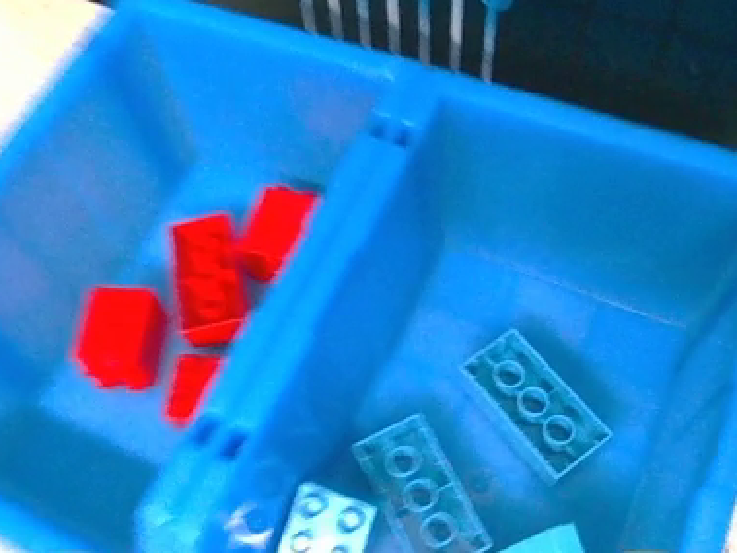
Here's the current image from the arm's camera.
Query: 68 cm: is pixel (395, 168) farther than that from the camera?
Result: no
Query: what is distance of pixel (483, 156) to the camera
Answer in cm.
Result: 32.7 cm
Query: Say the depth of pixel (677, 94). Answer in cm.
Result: 37.1 cm
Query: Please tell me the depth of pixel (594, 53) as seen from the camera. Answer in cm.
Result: 37.4 cm
